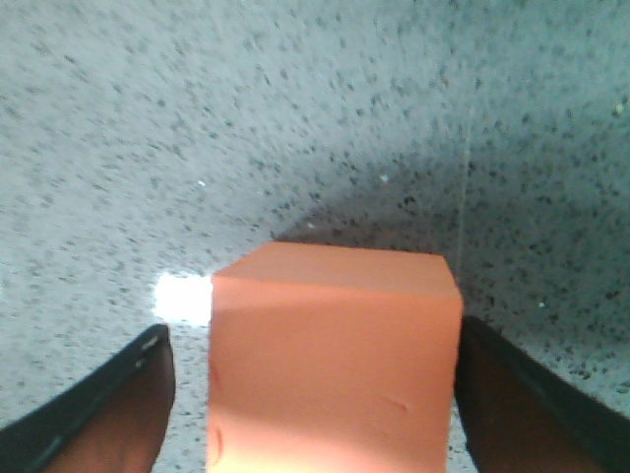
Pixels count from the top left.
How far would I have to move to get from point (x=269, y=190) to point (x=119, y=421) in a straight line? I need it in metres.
Just about 0.105 m.
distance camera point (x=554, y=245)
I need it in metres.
I'd say 0.162 m.
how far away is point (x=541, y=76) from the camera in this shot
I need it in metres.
It's roughly 0.156 m from the lens.
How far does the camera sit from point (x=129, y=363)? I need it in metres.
That's 0.092 m.
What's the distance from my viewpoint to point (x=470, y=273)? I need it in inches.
It's roughly 6.6 in from the lens.
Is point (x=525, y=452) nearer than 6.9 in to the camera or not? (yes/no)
Yes
